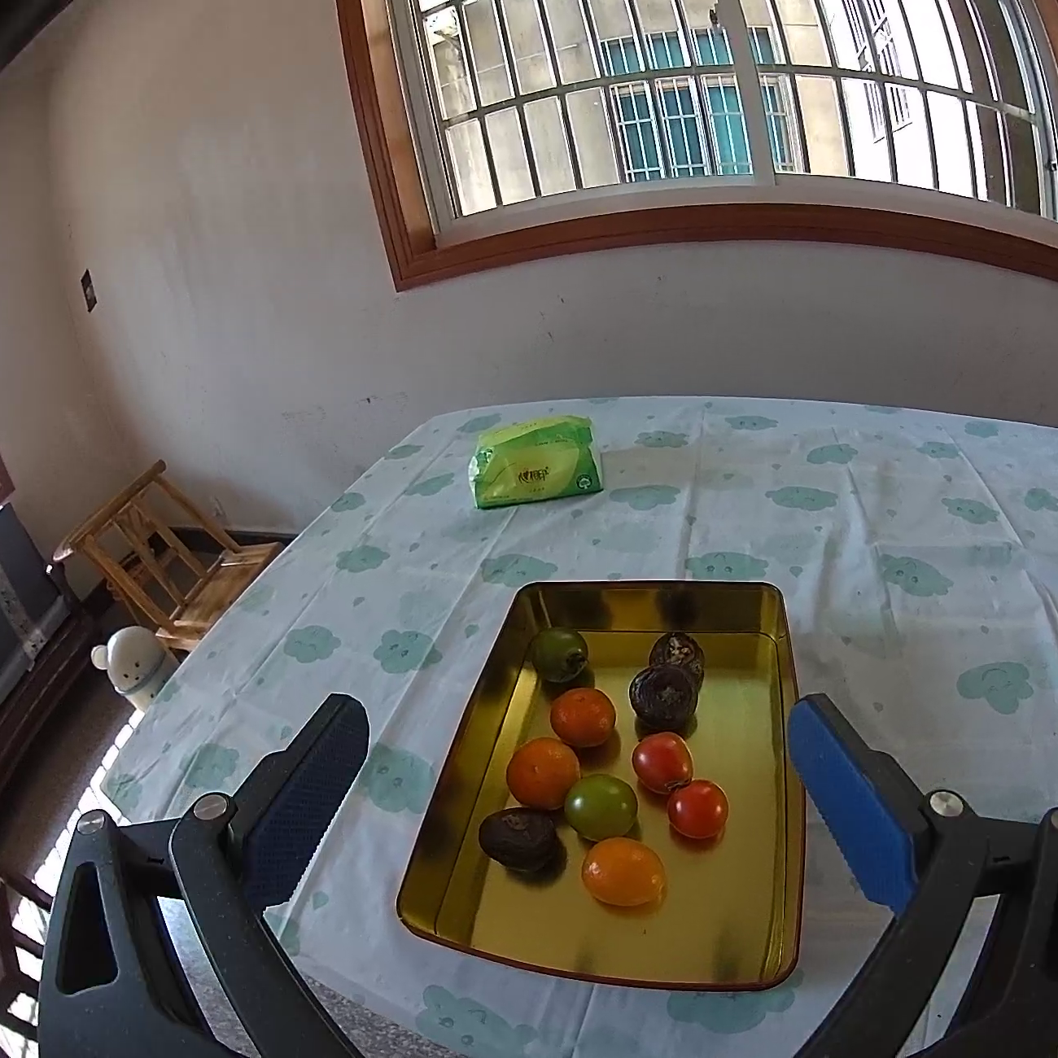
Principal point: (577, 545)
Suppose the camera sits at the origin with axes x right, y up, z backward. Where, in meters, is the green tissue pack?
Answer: (-0.045, 0.094, -0.500)
